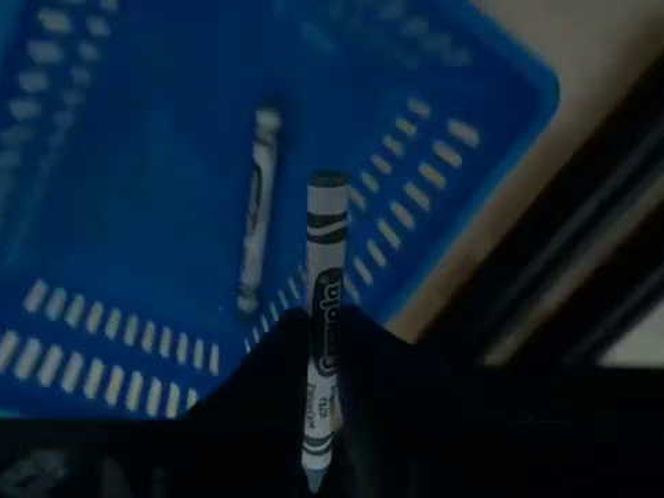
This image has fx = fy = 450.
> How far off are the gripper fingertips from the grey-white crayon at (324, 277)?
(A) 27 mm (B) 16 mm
(B) 16 mm
